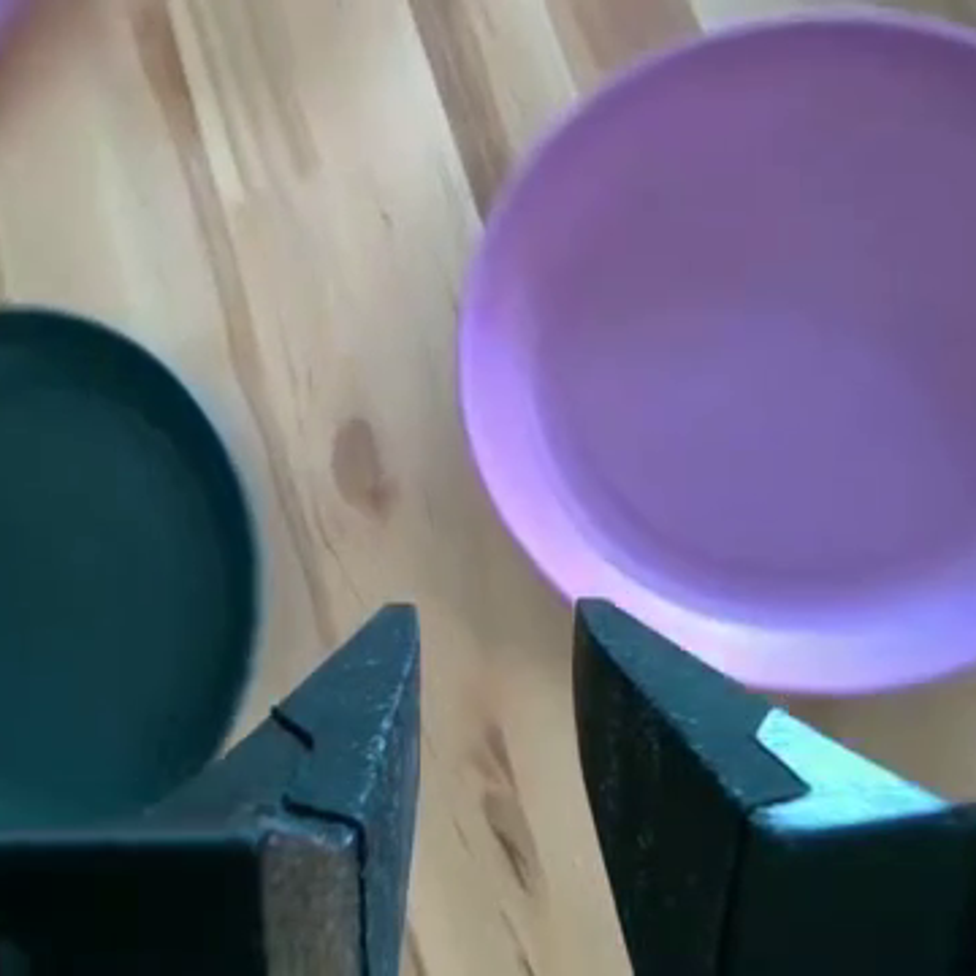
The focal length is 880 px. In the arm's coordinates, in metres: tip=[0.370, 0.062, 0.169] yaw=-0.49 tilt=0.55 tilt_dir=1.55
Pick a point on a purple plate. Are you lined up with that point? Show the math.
Purple plate: pixel (836, 361)
Where the gripper would land: (600, 618)
Error right in the image ≈ 0.073 m
Error up in the image ≈ 0.078 m
Image right, in the arm's axes = (cos(yaw), sin(yaw)) = (cos(-0.49), sin(-0.49)) = (0.882, -0.471)
Image up, in the arm's axes = (-sin(yaw), cos(yaw)) = (0.471, 0.882)
Move = error right * image right + error up * image up = 0.073 * (0.882, -0.471) + 0.078 * (0.471, 0.882) = (0.101, 0.034) m
New position = tip + move = (0.370, 0.062) + (0.101, 0.034) = (0.471, 0.096) m
Distance to move = sqrt(0.101^2 + 0.034^2) = 0.107 m
Lined up (within 0.02 m)? 0.107 >= 0.02, so no
